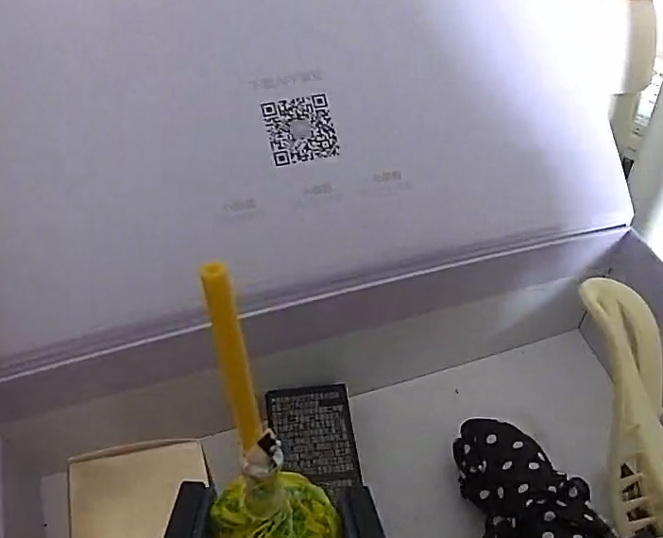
Operator: What's the distance to the surface at column 152, row 379 from the camera position? Use millimeters. Answer in JSON.
Robot: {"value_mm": 154}
Operator: what depth is the surface at column 329, row 75 at
Use millimeters. Answer in JSON.
Robot: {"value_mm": 160}
Operator: Would you say the surface at column 34, row 210 or the surface at column 195, row 388 is farther from the camera? Answer in JSON.
Robot: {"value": "surface at column 195, row 388"}
Operator: Of the two, the surface at column 540, row 507 and the surface at column 434, row 111, which is closest to the camera? Answer in JSON.
Robot: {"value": "surface at column 540, row 507"}
Operator: How far away does the surface at column 315, row 304 sit from the point where this was shot? Use millimeters. Answer in JSON.
Robot: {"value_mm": 157}
